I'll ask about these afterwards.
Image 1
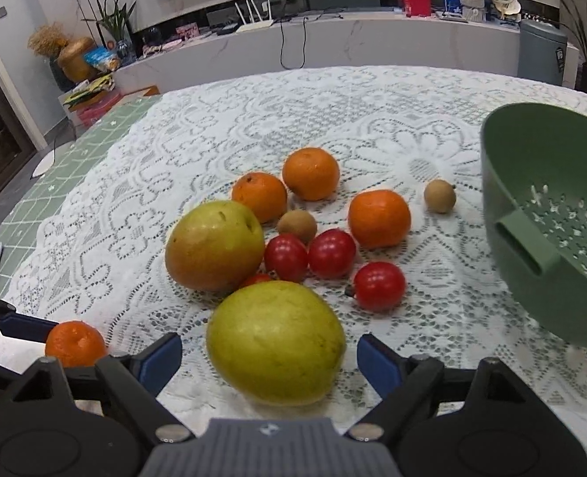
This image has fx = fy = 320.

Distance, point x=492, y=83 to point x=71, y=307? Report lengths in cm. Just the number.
62.6
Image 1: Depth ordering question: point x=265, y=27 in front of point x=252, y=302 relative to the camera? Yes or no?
no
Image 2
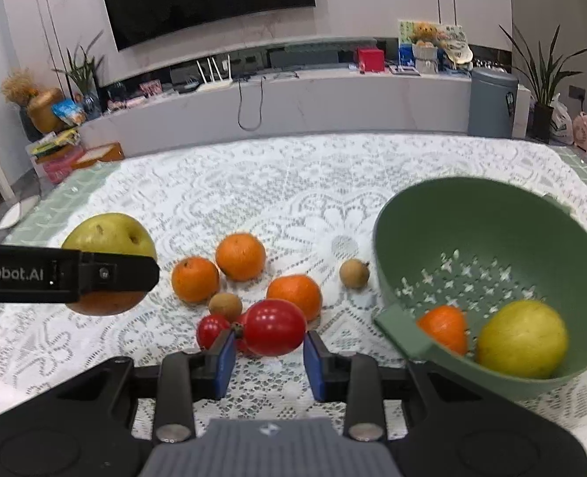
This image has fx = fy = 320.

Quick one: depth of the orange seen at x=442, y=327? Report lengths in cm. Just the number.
19.2
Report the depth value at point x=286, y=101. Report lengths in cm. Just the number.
162.1
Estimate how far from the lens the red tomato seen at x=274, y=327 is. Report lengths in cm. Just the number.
13.4
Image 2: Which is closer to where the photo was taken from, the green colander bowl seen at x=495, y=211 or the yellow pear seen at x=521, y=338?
yellow pear
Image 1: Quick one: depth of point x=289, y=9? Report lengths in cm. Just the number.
153.6
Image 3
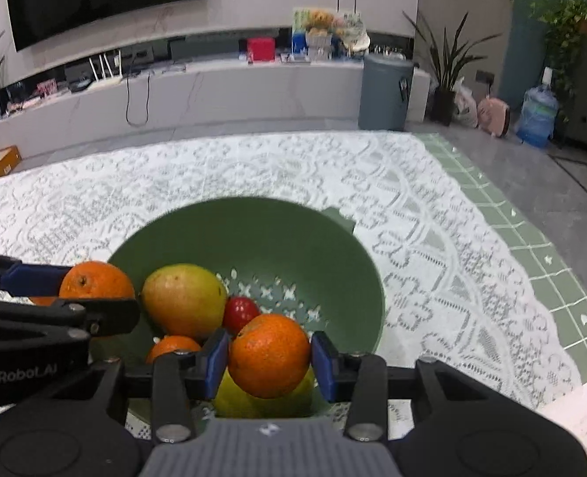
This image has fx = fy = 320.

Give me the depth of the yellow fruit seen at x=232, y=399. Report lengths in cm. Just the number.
17.6
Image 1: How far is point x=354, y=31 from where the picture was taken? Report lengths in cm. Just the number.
137.3
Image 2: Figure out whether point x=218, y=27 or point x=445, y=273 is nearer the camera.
point x=445, y=273
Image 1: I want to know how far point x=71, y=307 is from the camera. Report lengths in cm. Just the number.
24.3
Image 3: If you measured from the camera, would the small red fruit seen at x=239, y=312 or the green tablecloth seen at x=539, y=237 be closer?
small red fruit
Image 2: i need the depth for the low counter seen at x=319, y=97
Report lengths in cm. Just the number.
159.1
